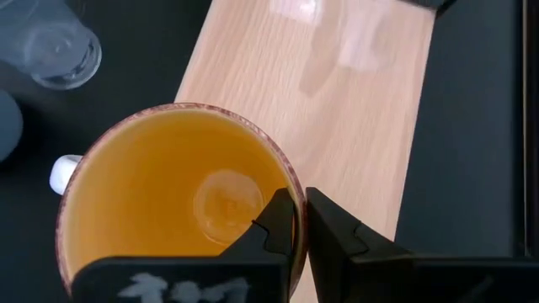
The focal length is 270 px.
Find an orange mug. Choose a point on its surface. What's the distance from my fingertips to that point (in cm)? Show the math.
Where the fingertips would meet: pixel (297, 199), depth ≈ 10.9 cm
Orange mug: pixel (167, 188), depth ≈ 13.5 cm
Ahead = object depth − fingertip depth = 13.5 − 10.9 = 2.6 cm
Right of the fingertips ≈ -6.2 cm
Down from the fingertips ≈ -0.1 cm
Distance = √(ahead² + right² + down²) = √(2.6² + (-6.2)² + (-0.1)²) = 6.7 cm
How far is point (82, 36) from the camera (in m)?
0.234
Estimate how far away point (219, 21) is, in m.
0.232
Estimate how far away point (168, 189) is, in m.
0.136
